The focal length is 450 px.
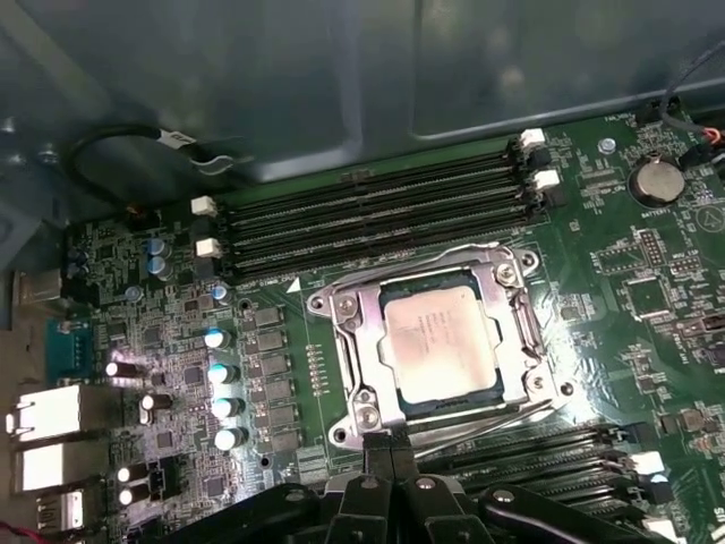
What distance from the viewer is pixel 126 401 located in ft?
0.626

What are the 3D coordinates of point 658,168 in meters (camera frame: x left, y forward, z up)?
(-0.134, 0.199, 0.049)

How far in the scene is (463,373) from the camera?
17.9 centimetres

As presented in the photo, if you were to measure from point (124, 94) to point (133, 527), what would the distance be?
164mm

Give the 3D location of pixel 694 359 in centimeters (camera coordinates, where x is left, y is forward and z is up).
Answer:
(-13.8, 18.3, -3.4)

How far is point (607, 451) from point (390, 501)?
11.3 cm

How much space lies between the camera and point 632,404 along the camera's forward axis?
180mm

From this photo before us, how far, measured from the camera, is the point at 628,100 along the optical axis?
20.8 centimetres

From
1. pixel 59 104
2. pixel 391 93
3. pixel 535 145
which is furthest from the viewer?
pixel 535 145

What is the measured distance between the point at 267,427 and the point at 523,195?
5.85 inches

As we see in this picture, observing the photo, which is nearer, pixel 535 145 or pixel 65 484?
pixel 65 484

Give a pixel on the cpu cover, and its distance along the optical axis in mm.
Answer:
(352, 339), 188 mm

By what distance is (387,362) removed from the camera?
184 millimetres

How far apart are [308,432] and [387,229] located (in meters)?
0.094

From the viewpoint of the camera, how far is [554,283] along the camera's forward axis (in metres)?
0.194

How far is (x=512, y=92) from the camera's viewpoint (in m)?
0.188

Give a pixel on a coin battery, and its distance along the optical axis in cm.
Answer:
[657, 179], 19.8 cm

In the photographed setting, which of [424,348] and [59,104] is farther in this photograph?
[424,348]

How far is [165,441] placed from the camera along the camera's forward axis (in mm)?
186
